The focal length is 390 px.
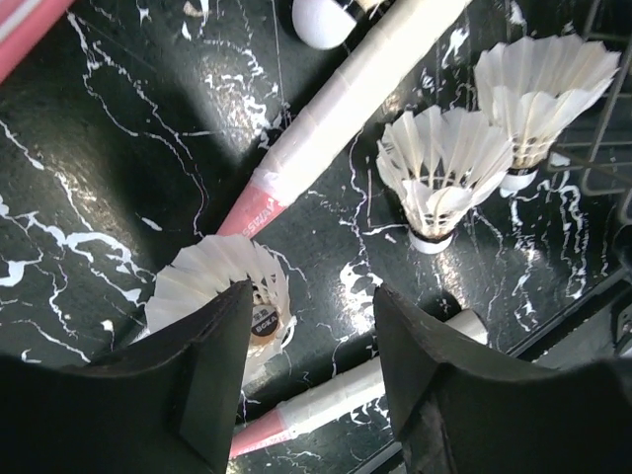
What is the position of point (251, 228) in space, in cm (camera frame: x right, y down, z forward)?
(-3.1, -0.6, 18.1)

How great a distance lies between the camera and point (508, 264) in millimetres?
307

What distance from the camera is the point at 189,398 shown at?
75mm

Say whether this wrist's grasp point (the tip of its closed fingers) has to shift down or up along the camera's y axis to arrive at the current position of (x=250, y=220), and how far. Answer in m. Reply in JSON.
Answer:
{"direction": "up", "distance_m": 0.028}

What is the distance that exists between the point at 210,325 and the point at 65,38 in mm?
126

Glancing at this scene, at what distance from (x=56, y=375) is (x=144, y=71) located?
0.148m

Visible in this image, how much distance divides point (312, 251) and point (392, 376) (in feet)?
0.395

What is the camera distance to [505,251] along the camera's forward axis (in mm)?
299

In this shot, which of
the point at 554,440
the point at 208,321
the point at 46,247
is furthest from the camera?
the point at 46,247

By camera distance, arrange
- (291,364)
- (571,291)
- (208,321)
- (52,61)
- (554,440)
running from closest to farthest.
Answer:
(554,440) → (208,321) → (52,61) → (291,364) → (571,291)

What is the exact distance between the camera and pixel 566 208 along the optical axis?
308 millimetres

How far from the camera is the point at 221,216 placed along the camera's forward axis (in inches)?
7.67

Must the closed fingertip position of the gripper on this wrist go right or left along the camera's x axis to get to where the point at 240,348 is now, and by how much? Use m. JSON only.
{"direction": "left", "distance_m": 0.023}

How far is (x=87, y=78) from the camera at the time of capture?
0.489ft

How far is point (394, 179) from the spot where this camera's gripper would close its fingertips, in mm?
78

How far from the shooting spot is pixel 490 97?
0.651ft

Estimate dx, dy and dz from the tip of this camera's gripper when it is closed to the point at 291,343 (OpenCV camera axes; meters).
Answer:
(-0.015, 0.047, 0.100)

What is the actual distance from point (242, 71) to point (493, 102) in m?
0.127

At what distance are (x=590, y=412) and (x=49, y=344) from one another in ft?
0.721

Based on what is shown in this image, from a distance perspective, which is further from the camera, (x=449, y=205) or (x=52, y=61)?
(x=449, y=205)

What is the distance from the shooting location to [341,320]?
0.848 ft

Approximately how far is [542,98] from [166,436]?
0.660 feet

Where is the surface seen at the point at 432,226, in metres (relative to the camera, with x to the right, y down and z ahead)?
(0.064, -0.008, 0.215)

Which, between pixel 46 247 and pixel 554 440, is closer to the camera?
pixel 554 440

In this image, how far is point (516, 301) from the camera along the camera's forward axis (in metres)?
0.335

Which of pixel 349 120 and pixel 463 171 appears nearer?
pixel 349 120

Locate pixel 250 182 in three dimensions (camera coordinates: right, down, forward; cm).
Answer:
(-3.1, -2.7, 17.9)
